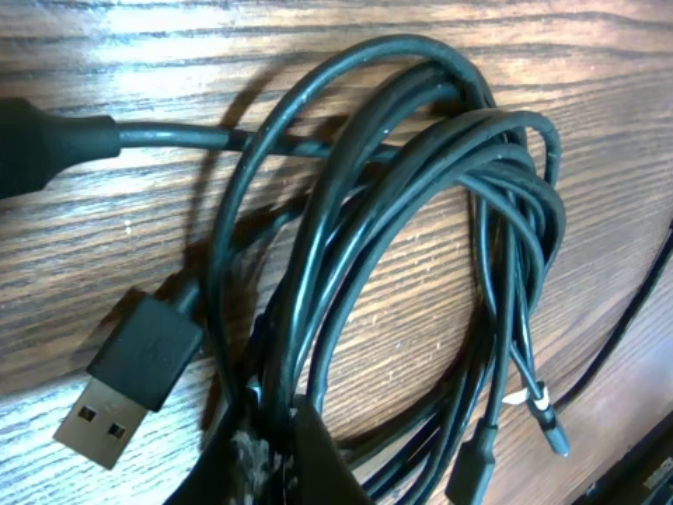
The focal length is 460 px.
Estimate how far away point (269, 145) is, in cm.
8.9
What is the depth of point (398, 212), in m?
0.096
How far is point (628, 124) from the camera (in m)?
0.176
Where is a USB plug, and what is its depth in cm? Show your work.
Pixel: (135, 369)
Endpoints: (81, 454), (191, 282)
Size in the image = sqrt((191 - 81)**2 + (454 - 282)**2) = 204 px
Physical size ~ 3.8 cm
Depth = focal length * physical size / size in the image = 460 * 3.8 / 204 = 8.6 cm
